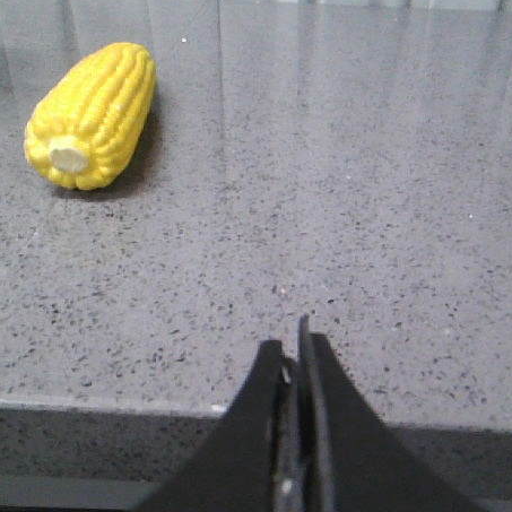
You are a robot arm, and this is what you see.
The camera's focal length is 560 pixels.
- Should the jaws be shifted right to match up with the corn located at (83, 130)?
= Nope
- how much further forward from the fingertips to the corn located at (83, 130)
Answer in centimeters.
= 16.4
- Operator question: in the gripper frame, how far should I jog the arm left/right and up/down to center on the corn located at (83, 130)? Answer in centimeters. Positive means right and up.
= (-9.9, 2.1)
